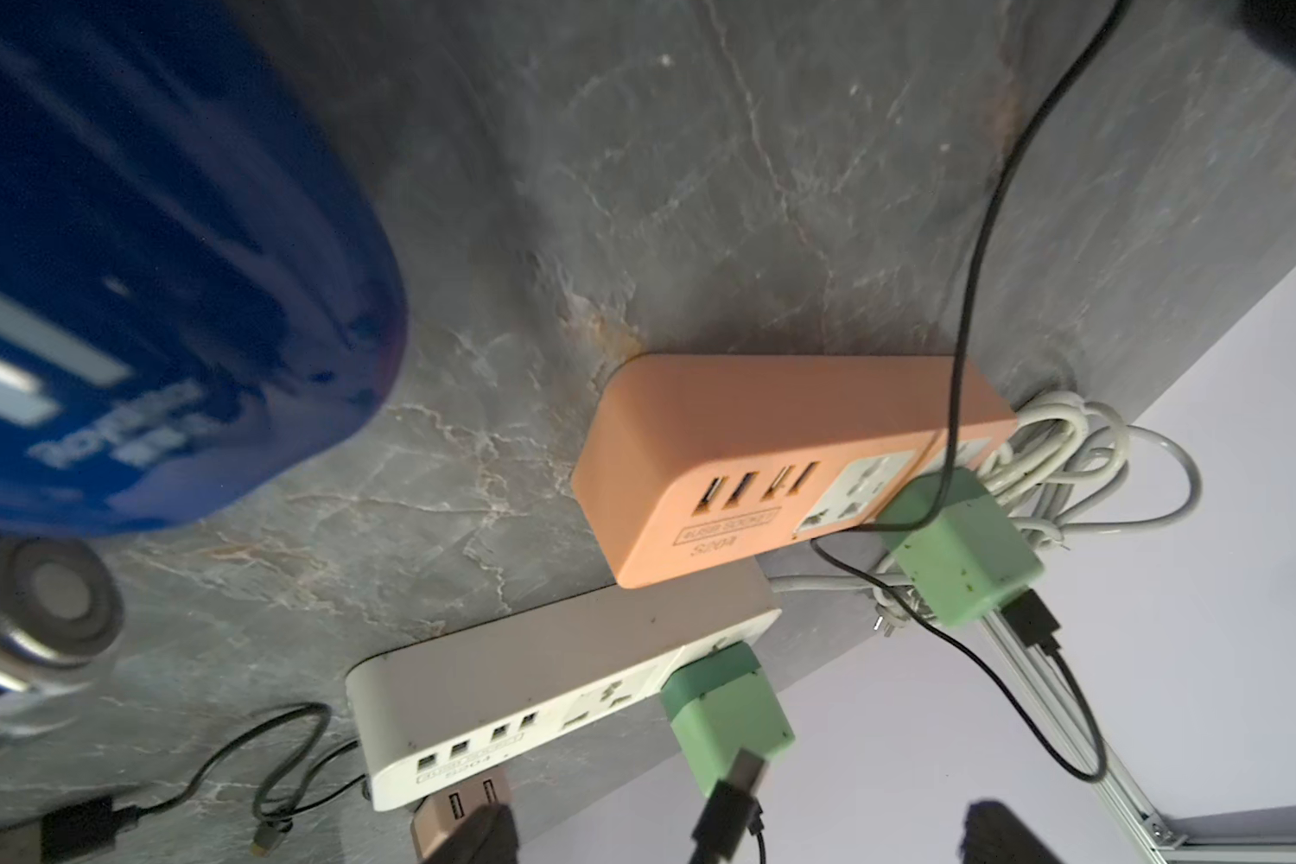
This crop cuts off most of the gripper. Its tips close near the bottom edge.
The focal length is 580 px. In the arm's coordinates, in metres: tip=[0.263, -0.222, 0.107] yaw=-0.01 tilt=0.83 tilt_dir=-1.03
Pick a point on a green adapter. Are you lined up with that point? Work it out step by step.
Green adapter: at (727, 715)
Spot straight below the gripper: (524, 409)
Error right in the picture ≈ 0.014 m
Error up in the picture ≈ -0.142 m
Picture right, in the arm's axes = (cos(yaw), sin(yaw)) = (cos(-0.01), sin(-0.01)) = (1.000, -0.010)
Picture up, in the arm's axes = (-sin(yaw), cos(yaw)) = (0.010, 1.000)
Move = error right * picture right + error up * picture up = 0.014 * (1.000, -0.010) + (-0.142) * (0.010, 1.000) = (0.013, -0.142) m
New position = tip + move = (0.263, -0.222) + (0.013, -0.142) = (0.276, -0.364) m
Length of the move = sqrt(0.013^2 + (-0.142)^2) = 0.143 m
Lined up (within 0.02 m)? 0.143 >= 0.02, so no
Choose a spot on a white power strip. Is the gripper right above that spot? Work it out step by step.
White power strip: at (455, 702)
Spot straight below the gripper: (524, 409)
Error right in the picture ≈ -0.058 m
Error up in the picture ≈ -0.078 m
Picture right, in the arm's axes = (cos(yaw), sin(yaw)) = (cos(-0.01), sin(-0.01)) = (1.000, -0.010)
Picture up, in the arm's axes = (-sin(yaw), cos(yaw)) = (0.010, 1.000)
Move = error right * picture right + error up * picture up = -0.058 * (1.000, -0.010) + (-0.078) * (0.010, 1.000) = (-0.059, -0.077) m
New position = tip + move = (0.263, -0.222) + (-0.059, -0.077) = (0.204, -0.299) m
Length of the move = sqrt((-0.059)^2 + (-0.077)^2) = 0.097 m
Lined up (within 0.02 m)? 0.097 >= 0.02, so no
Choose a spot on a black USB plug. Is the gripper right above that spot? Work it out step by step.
Black USB plug: at (70, 835)
Spot straight below the gripper: (524, 409)
Error right in the picture ≈ -0.153 m
Error up in the picture ≈ -0.066 m
Picture right, in the arm's axes = (cos(yaw), sin(yaw)) = (cos(-0.01), sin(-0.01)) = (1.000, -0.010)
Picture up, in the arm's axes = (-sin(yaw), cos(yaw)) = (0.010, 1.000)
Move = error right * picture right + error up * picture up = -0.153 * (1.000, -0.010) + (-0.066) * (0.010, 1.000) = (-0.154, -0.064) m
New position = tip + move = (0.263, -0.222) + (-0.154, -0.064) = (0.109, -0.286) m
Length of the move = sqrt((-0.154)^2 + (-0.064)^2) = 0.167 m
Lined up (within 0.02 m)? 0.167 >= 0.02, so no
